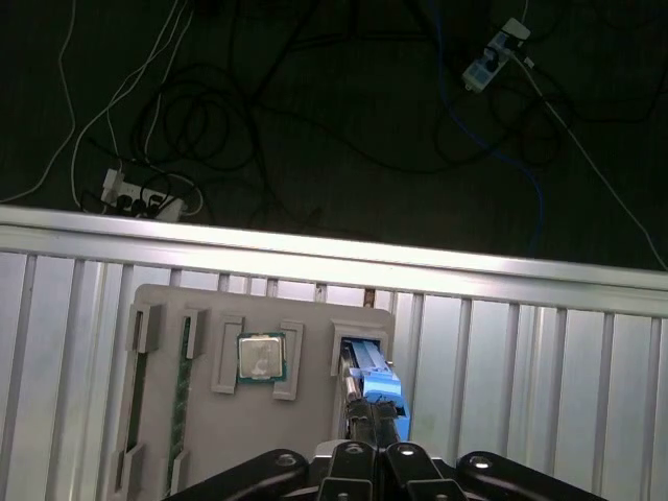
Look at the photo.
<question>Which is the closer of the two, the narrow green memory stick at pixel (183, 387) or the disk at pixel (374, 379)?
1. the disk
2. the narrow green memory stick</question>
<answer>1</answer>
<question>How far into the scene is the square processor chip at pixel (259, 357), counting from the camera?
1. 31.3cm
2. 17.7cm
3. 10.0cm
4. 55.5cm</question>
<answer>1</answer>
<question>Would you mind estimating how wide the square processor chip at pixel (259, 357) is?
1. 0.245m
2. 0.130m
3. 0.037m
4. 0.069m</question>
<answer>3</answer>
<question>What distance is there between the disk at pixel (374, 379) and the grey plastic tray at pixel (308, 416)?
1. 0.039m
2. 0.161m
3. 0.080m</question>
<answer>2</answer>
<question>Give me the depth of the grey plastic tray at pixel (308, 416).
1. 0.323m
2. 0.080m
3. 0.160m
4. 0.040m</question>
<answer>1</answer>
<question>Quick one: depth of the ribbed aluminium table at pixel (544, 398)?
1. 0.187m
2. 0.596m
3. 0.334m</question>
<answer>3</answer>
